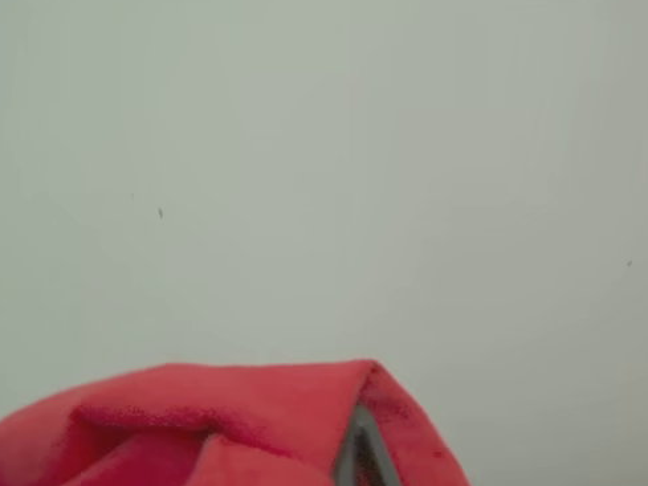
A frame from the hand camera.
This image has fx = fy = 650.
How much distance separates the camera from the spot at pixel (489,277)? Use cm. 73.4cm.
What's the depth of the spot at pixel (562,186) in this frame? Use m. 0.736m.
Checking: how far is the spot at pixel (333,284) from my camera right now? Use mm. 706mm.
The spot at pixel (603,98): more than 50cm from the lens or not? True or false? True.
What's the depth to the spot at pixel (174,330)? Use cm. 68.1cm.
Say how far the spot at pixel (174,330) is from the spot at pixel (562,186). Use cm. 45.0cm.
